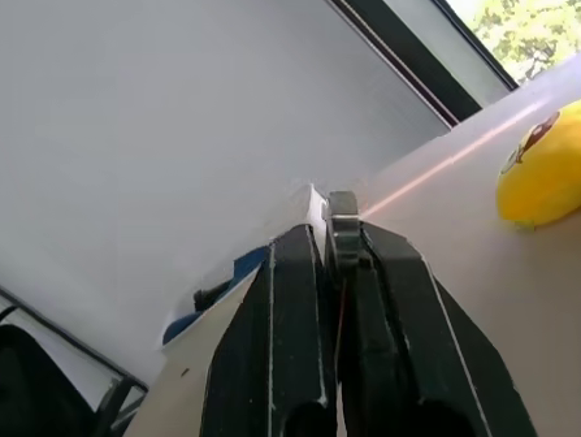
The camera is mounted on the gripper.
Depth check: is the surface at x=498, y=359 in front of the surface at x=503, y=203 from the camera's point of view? Yes.
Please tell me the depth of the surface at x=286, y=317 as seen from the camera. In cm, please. Estimated at 6.8 cm.
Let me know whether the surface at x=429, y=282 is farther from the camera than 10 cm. No.
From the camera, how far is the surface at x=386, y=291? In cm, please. 7.3 cm, roughly.
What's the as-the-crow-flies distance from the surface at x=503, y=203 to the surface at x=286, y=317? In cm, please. Best guess: 34.5 cm.
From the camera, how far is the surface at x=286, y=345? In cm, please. That's 6.4 cm.
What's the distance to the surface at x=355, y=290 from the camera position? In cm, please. 7.3 cm from the camera.
